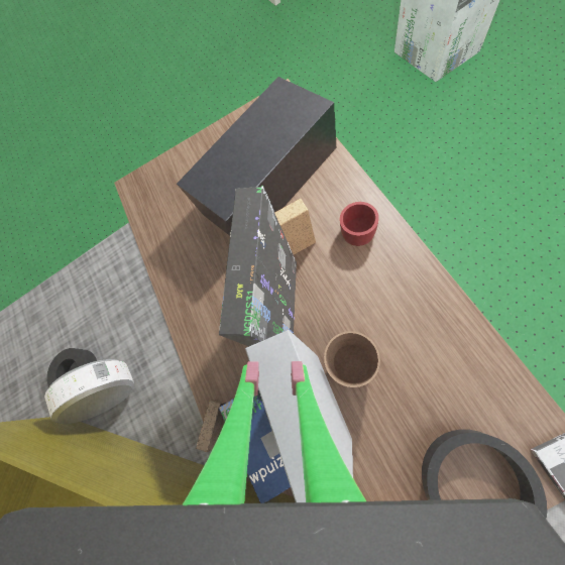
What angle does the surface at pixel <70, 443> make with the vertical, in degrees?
0
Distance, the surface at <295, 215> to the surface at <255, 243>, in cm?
11
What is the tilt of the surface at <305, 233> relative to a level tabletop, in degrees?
90
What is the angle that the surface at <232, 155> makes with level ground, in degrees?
0
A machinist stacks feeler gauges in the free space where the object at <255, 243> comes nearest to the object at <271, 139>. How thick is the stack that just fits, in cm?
5
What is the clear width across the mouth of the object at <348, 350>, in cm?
5
